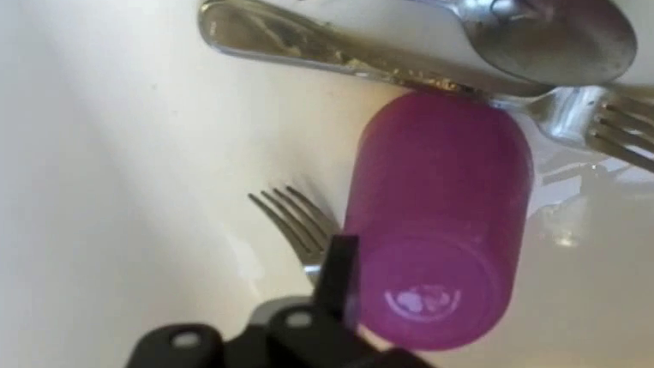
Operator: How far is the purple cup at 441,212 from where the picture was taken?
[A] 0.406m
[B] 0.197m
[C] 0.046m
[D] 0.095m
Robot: B
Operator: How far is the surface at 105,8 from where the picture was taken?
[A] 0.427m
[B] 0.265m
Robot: B
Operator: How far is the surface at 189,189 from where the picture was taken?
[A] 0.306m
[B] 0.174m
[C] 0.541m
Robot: A
